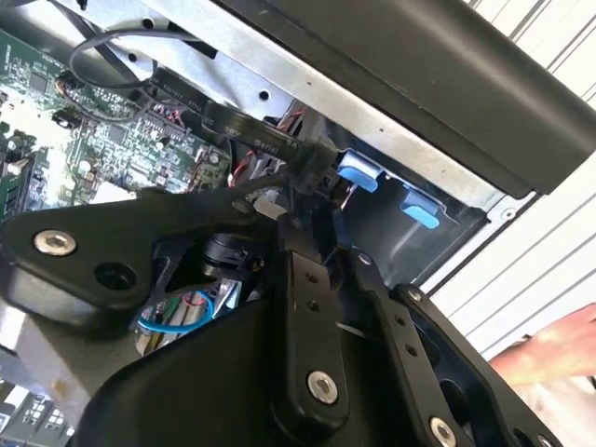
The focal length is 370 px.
> Can you tell how far the surface at (461, 213) is from the camera (inches)?
6.1 inches
> distance from camera to the surface at (469, 241) (inches)?
5.8 inches
> need distance the surface at (163, 61) to the surface at (239, 273)
In inches, please.
4.9 inches
